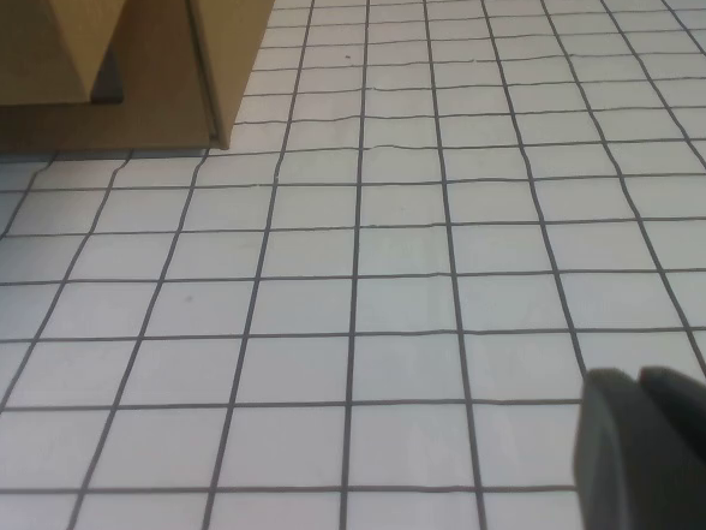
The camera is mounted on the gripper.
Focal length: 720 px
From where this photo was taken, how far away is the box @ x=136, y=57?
Approximately 41.7 cm.
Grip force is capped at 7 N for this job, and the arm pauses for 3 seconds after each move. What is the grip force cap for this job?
7 N
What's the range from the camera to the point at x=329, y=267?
Approximately 36.1 cm.
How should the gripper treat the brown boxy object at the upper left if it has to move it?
Grip it gently and move it slowly
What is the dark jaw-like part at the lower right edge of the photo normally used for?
Gripping and picking things up
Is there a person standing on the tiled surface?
No, nobody is in view.
